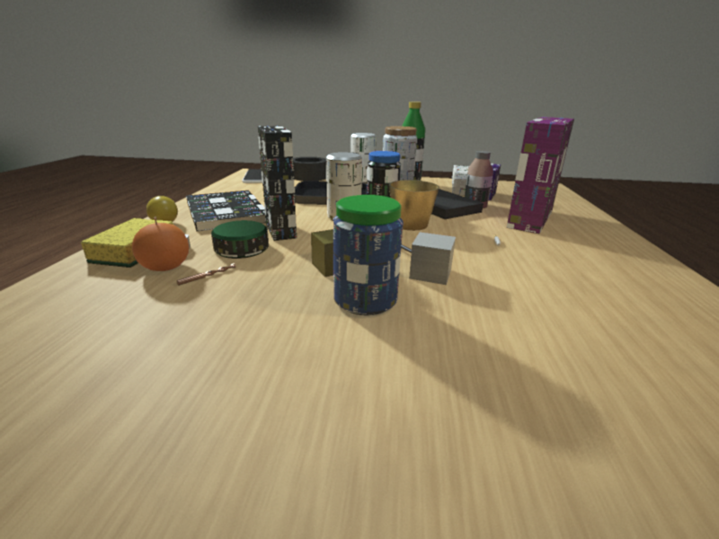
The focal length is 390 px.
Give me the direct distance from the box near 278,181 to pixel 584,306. about 466 millimetres
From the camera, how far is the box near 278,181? about 618 millimetres
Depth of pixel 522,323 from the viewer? about 444 millimetres
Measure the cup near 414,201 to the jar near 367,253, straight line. about 304 millimetres
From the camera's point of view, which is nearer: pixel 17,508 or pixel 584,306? pixel 17,508
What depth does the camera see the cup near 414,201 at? about 685 millimetres
